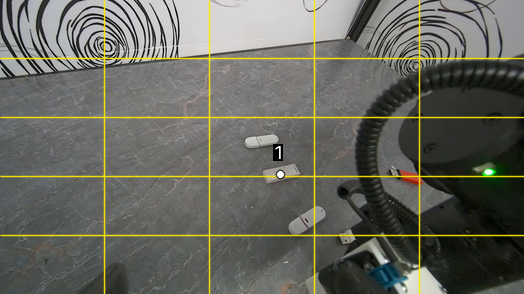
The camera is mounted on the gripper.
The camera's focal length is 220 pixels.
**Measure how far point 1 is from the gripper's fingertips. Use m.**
I'd put it at 0.247 m.

